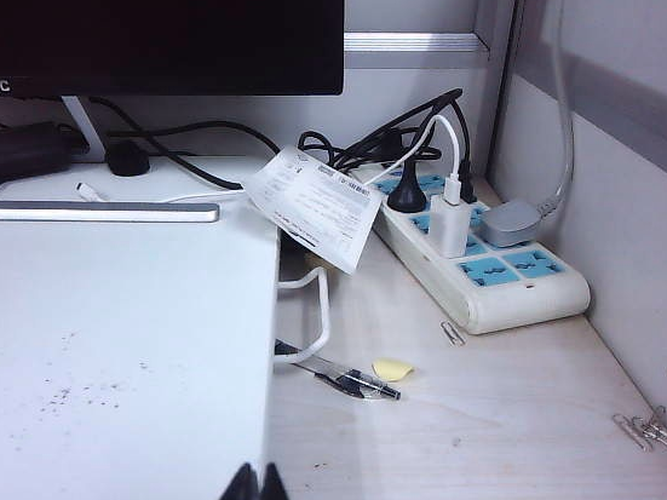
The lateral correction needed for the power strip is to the right.
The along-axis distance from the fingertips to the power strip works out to 0.262 metres.
